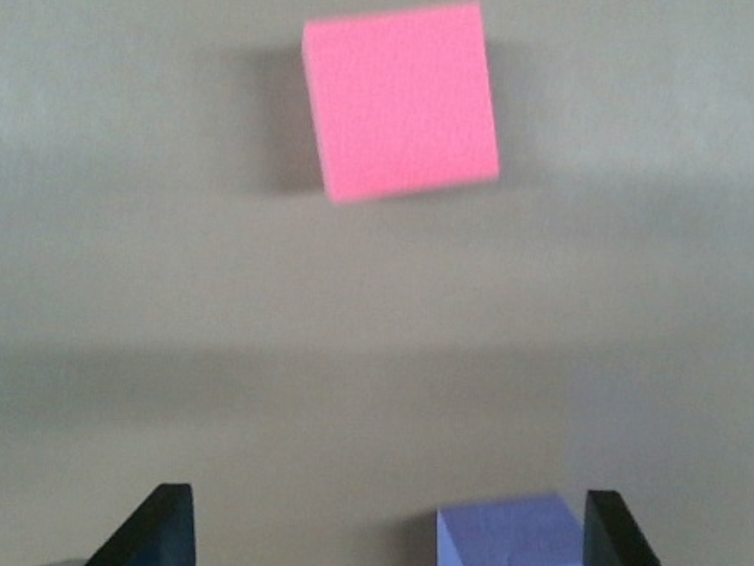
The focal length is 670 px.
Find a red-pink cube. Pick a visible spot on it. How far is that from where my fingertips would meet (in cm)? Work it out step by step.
Where the fingertips would meet: pixel (390, 522), depth ≈ 16.4 cm
Red-pink cube: pixel (398, 79), depth ≈ 22.2 cm
Ahead = object depth - fingertip depth = 22.2 - 16.4 = 5.8 cm
Right of the fingertips ≈ -0.1 cm
Down from the fingertips ≈ -12.6 cm
Distance = sqrt(ahead^2 + right^2 + down^2) = sqrt(5.8^2 + (-0.1)^2 + (-12.6)^2) = 13.9 cm
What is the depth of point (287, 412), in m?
0.296
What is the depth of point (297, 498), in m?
0.304
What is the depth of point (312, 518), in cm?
30.7
